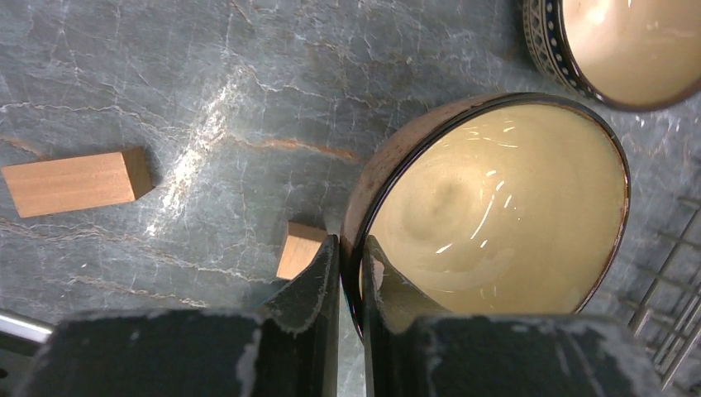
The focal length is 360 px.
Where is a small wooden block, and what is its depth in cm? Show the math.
Location: (83, 182)
Edge pixels: (74, 158), (81, 209)
Apparent size = √((81 - 74)² + (209 - 158)²) = 51 px
True size ≈ 2.4 cm
Depth = focal length · true size / apparent size = 360 · 2.4 / 51 = 16.9 cm
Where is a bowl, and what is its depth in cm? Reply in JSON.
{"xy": [488, 203], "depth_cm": 19.2}
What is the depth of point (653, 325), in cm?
29.8
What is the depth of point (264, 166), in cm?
20.3
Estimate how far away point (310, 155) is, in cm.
20.6
